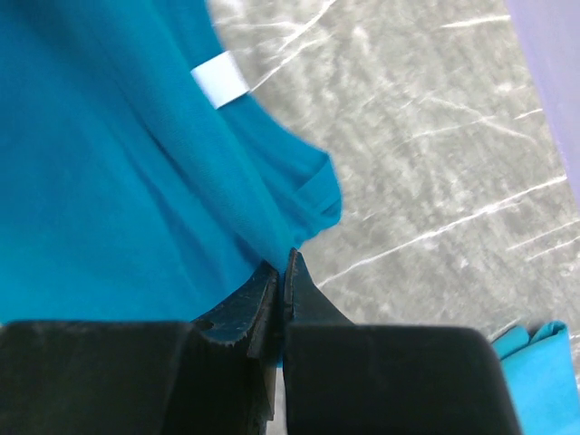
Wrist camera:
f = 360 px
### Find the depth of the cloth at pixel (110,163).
17.7cm

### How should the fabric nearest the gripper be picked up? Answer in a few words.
Pinch a fold and lift gently.

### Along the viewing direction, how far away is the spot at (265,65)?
22.5cm

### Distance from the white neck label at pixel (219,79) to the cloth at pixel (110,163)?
8.2cm

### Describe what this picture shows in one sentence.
A black gripper is at a large piece of blue fabric with a small white tag, on a grey marble-look surface, with more blue fabric at the lower right and a flat lilac area at the upper right.

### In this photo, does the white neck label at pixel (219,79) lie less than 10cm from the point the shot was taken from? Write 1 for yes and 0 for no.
0

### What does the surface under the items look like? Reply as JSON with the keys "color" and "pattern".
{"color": "grey", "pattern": "marble-like with white veins"}

